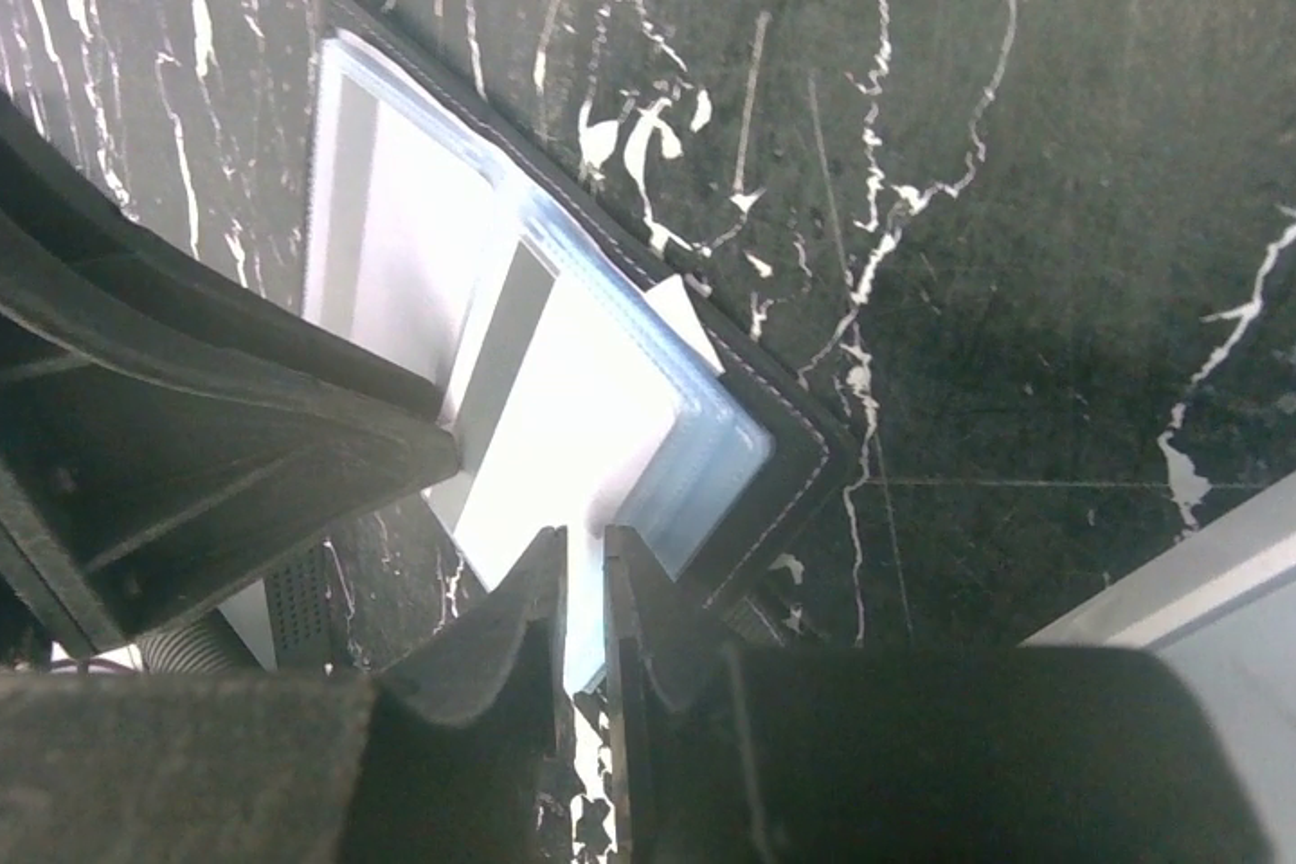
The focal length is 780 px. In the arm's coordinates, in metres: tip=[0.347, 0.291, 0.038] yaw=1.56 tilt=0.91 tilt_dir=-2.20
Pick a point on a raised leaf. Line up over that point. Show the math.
Raised leaf: pixel (569, 423)
Going straight down, the gripper lands at: (661, 502)
Error right in the picture ≈ -0.018 m
Error up in the picture ≈ 0.016 m
Picture right, in the arm's axes = (cos(yaw), sin(yaw)) = (cos(1.56), sin(1.56)) = (0.011, 1.000)
Picture up, in the arm's axes = (-sin(yaw), cos(yaw)) = (-1.000, 0.011)
Move = error right · picture right + error up · picture up = -0.018 · (0.011, 1.000) + 0.016 · (-1.000, 0.011) = (-0.016, -0.018) m
Target = tip + move = (0.347, 0.291) + (-0.016, -0.018) = (0.331, 0.273) m
Length of the move = √((-0.016)² + (-0.018)²) = 0.024 m
Lined up before moving (within 0.02 m)? 0.024 ≥ 0.02, so no
